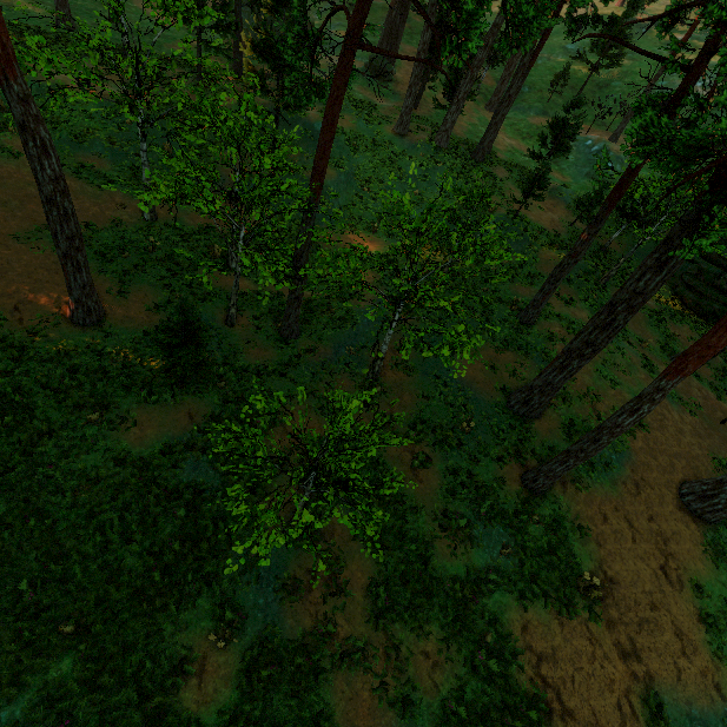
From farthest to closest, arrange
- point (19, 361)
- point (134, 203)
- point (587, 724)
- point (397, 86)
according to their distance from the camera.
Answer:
point (397, 86)
point (134, 203)
point (19, 361)
point (587, 724)

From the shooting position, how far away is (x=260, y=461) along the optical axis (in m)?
8.39

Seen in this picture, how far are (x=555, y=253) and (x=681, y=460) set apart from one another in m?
14.3

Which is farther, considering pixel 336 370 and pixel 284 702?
pixel 336 370

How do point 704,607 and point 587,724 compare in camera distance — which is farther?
point 704,607

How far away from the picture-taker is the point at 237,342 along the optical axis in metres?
15.3

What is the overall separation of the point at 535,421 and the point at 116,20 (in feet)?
69.4

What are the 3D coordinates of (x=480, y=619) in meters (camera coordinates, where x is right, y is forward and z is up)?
(3.20, 10.32, -7.01)

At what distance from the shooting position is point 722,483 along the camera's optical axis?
13366 millimetres

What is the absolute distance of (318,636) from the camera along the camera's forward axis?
8.96 metres

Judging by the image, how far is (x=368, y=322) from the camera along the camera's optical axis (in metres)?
18.2

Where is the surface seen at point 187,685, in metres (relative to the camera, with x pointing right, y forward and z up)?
(-3.78, 7.98, -6.92)

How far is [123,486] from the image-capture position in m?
10.3

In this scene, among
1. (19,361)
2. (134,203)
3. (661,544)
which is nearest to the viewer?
(19,361)

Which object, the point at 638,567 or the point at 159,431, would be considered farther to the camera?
the point at 638,567

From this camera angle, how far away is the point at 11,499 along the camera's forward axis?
30.4 feet

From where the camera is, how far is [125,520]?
382 inches

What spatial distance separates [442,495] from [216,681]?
25.3ft

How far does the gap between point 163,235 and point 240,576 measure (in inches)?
620

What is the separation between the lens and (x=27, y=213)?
15.7 metres

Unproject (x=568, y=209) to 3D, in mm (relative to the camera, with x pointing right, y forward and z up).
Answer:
(16423, 30613, 12375)

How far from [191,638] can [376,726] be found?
462cm

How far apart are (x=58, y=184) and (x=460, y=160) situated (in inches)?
1009
